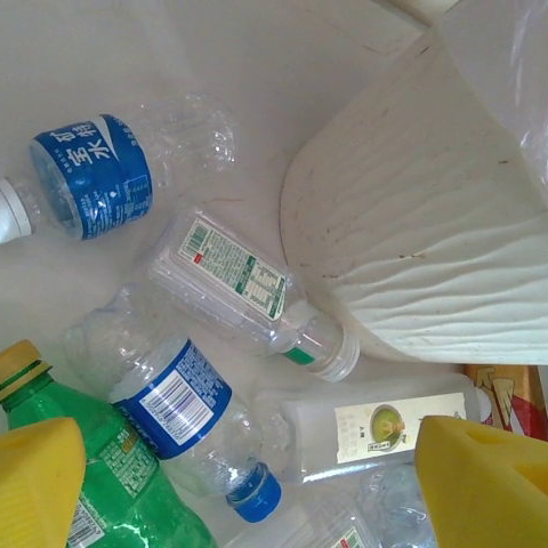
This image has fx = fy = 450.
<question>How far do you reckon the white label at (371, 428) is from the blue label at (176, 410)?
Options: 0.13 m | 0.04 m | 0.08 m | 0.22 m</question>
<answer>0.13 m</answer>
<question>How wide is the blue label at (176, 410) from the gripper's point of view?
Options: 0.12 m | 0.17 m | 0.05 m | 0.08 m</question>
<answer>0.05 m</answer>
<question>Give an estimate of the distance between the white-green label at (207, 248) and the green bottle at (130, 507).
Options: 0.14 m | 0.89 m | 0.25 m | 0.48 m</question>
<answer>0.14 m</answer>
<question>how long is the white-green label at (207, 248) actually, not in the image
Options: 0.15 m | 0.03 m | 0.07 m</question>
<answer>0.07 m</answer>
<question>Please tell me the depth of the white label at (371, 428) as seen from the camera.
Options: 0.13 m | 0.62 m | 0.29 m | 0.06 m</question>
<answer>0.29 m</answer>
<question>would the white-green label at (207, 248) be more than 0.013 m across
Options: No | Yes</question>
<answer>Yes</answer>
